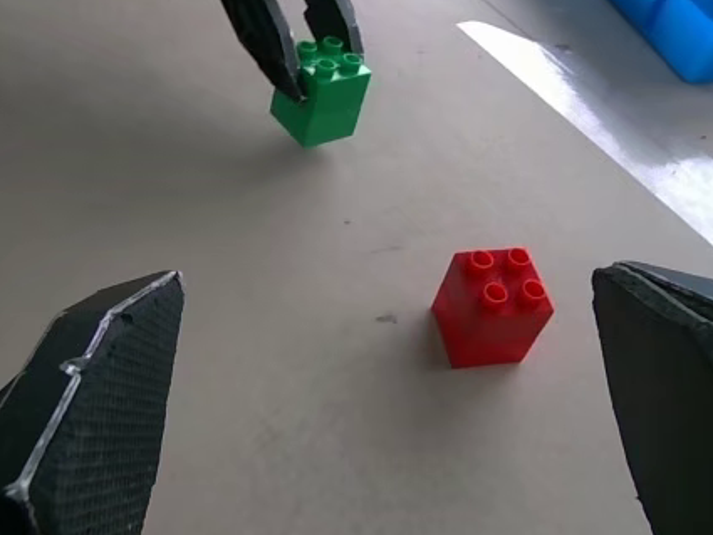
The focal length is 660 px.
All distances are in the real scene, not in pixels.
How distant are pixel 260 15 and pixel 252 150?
0.065 meters

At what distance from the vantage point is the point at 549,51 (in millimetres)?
412

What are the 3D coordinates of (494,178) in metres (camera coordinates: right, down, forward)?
(0.069, -0.045, 0.330)

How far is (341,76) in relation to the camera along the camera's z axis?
291mm

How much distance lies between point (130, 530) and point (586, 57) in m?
0.410

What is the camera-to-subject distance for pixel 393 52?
38.9cm

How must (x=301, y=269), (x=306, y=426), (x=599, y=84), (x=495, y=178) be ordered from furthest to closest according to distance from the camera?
(x=599, y=84), (x=495, y=178), (x=301, y=269), (x=306, y=426)

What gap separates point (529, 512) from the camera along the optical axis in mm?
227

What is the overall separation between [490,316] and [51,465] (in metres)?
0.194

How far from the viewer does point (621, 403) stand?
95mm

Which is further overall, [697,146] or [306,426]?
[697,146]

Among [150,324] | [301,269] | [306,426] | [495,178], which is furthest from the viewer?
[495,178]

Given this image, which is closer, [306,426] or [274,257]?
[306,426]

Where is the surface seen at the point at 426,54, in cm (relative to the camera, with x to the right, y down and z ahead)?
(4.3, -12.9, 39.3)

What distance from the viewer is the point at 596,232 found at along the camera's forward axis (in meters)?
0.316

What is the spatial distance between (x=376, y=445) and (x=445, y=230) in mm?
110

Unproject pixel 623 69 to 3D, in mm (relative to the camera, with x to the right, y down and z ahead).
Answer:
(168, -125, 412)

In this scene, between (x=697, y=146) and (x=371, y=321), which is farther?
(x=697, y=146)

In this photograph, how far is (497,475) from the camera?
0.768ft

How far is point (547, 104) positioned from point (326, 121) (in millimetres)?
145

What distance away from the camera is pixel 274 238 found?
28.7cm

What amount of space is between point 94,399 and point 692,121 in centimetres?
40.2

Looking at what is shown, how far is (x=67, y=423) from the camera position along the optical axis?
66 millimetres
